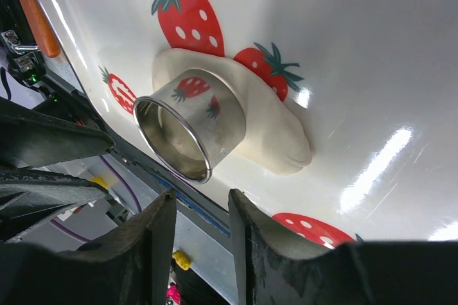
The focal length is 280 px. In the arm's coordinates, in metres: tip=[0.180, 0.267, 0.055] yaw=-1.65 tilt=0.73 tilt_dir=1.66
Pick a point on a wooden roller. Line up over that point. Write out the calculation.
Wooden roller: at (41, 29)
Where the gripper would land: (244, 148)
Offset right in the picture ≈ -0.232 m
Offset up in the picture ≈ -0.014 m, after correcting for the viewing angle (in raw pixels, the point is above the landing spot)
Picture right, in the arm's axes = (cos(yaw), sin(yaw)) = (cos(-1.65), sin(-1.65)) = (-0.079, -0.997)
Picture up, in the arm's axes = (-sin(yaw), cos(yaw)) = (0.997, -0.079)
Move = offset right × picture right + offset up × picture up = -0.232 × (-0.079, -0.997) + (-0.014) × (0.997, -0.079) = (0.004, 0.232) m
New position = tip + move = (0.180, 0.267) + (0.004, 0.232) = (0.184, 0.499) m
Length of the move = √(0.004² + 0.232²) = 0.232 m
Lined up already (within 0.02 m)? 0.232 ≥ 0.02, so no
